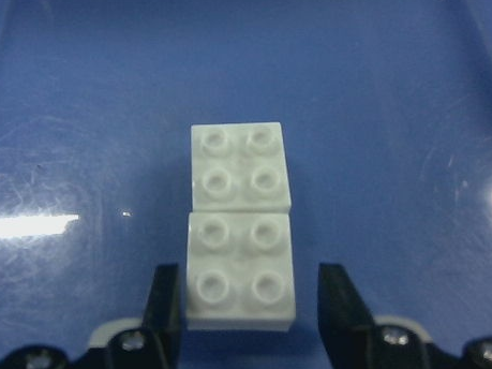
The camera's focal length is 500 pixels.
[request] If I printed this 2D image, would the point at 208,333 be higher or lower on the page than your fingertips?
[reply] lower
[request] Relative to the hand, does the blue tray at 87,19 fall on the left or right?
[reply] left
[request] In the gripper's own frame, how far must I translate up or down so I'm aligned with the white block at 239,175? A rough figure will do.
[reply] up 4 cm
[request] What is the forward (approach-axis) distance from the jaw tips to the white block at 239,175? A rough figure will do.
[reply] 1 cm
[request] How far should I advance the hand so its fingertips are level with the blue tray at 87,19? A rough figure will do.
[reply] 8 cm
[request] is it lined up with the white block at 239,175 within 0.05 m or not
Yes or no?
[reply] yes
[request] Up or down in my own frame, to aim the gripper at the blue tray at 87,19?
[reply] up
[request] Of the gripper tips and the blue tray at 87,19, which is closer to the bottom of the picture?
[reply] the gripper tips
